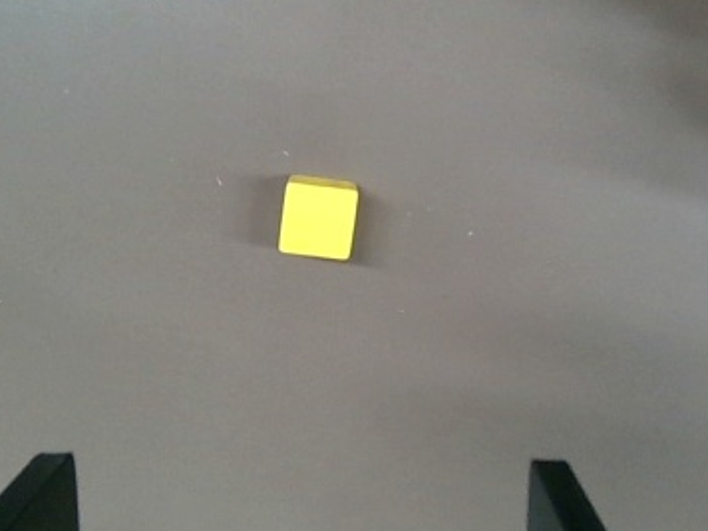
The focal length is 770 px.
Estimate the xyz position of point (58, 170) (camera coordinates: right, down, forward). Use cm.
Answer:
(-22.0, -7.2, 57.1)

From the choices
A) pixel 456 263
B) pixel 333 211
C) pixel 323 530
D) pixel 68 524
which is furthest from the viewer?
pixel 323 530

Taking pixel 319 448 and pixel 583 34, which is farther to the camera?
pixel 319 448

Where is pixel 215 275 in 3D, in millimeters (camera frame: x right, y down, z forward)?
(-105, 7, 590)

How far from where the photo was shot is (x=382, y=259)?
58.8 centimetres

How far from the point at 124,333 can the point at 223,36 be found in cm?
23.8

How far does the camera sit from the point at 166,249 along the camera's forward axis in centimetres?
58.5

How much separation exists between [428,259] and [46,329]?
0.298 metres

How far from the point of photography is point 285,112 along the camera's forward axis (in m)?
0.562

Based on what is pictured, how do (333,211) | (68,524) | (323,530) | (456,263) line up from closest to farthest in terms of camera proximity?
(68,524)
(333,211)
(456,263)
(323,530)

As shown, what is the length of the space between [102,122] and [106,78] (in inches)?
1.27

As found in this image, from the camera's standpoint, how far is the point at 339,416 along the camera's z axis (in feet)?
2.021

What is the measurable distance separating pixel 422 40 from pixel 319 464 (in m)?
0.338

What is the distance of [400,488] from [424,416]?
0.063 m

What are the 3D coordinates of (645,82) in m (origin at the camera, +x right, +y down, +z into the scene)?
(0.216, -0.136, 0.558)

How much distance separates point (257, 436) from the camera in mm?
620

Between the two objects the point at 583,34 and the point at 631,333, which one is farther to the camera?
the point at 631,333

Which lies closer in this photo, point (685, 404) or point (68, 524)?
point (68, 524)

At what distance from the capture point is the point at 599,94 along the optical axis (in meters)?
0.560

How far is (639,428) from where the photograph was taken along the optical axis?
0.619 metres

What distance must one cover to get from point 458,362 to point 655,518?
0.686 feet

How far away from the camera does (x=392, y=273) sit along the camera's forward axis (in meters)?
0.590

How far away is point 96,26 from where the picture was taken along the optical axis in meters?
0.547
